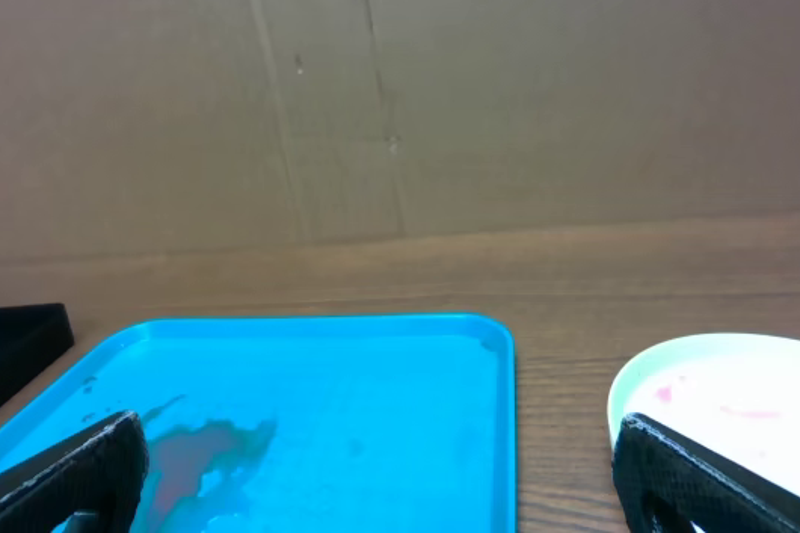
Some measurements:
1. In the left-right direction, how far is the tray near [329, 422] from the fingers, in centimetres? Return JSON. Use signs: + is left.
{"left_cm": 3.7}
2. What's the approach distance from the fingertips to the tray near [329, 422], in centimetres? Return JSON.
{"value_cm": 20.8}
